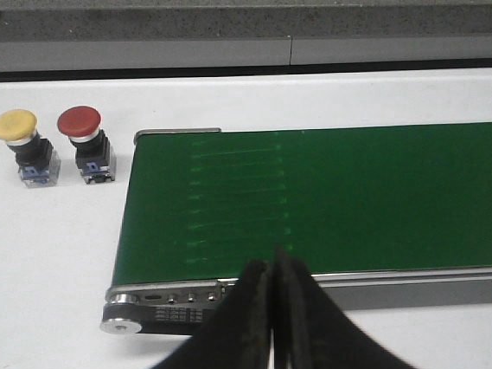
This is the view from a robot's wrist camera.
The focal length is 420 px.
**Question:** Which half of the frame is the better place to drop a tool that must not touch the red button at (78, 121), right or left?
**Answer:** right

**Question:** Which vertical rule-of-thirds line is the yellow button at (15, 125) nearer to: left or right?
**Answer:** left

